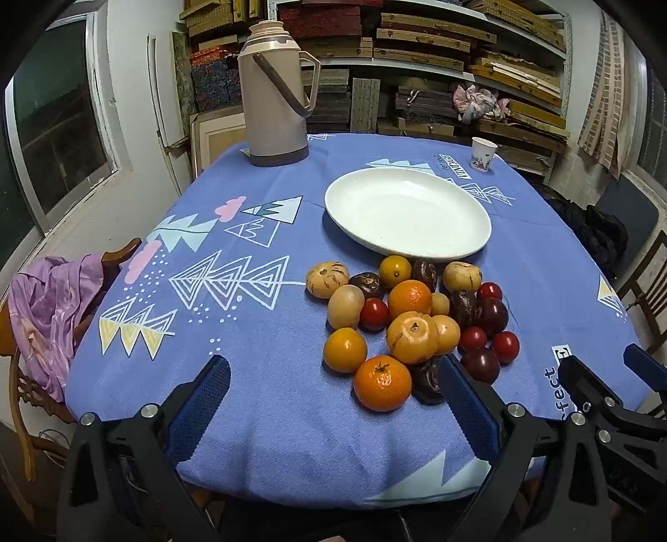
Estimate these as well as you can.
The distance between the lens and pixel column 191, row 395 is 75 mm.
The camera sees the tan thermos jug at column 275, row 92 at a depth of 433 mm.
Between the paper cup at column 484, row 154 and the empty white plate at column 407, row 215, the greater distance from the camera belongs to the paper cup.
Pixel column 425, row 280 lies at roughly 256 mm from the camera.
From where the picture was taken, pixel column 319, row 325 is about 256 mm away.
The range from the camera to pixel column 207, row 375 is 89 mm.
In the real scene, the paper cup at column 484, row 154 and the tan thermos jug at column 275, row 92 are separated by 530 mm, point to point.
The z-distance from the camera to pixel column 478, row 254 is 328 mm.
